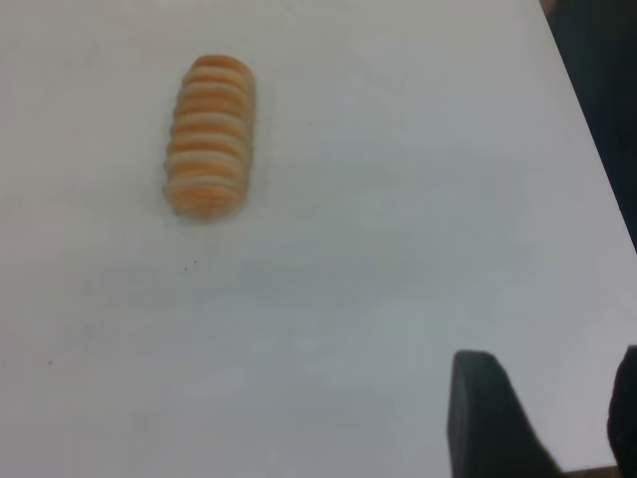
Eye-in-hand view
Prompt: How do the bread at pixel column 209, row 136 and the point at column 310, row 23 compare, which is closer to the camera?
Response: The bread at pixel column 209, row 136 is closer to the camera.

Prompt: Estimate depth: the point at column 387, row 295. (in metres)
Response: About 0.451 metres from the camera.

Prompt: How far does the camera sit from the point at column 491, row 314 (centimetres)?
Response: Its depth is about 44.6 centimetres.

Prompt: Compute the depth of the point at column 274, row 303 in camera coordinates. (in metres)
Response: Roughly 0.446 metres from the viewpoint.

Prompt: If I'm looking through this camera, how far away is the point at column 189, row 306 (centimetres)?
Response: Roughly 44.3 centimetres from the viewpoint.

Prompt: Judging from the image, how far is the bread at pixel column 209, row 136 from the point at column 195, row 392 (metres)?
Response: Straight line: 0.190 metres.

